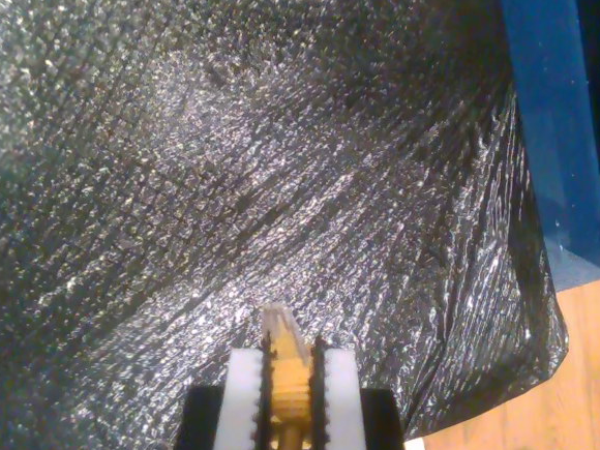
Estimate how far from the lens point (573, 62) is. -> 419 mm
What is the depth value of point (580, 305)? -> 454 mm
Please estimate how far point (479, 316) lies from point (299, 121). -> 159 mm
What is the distance between the camera and point (83, 270)? -> 335 mm
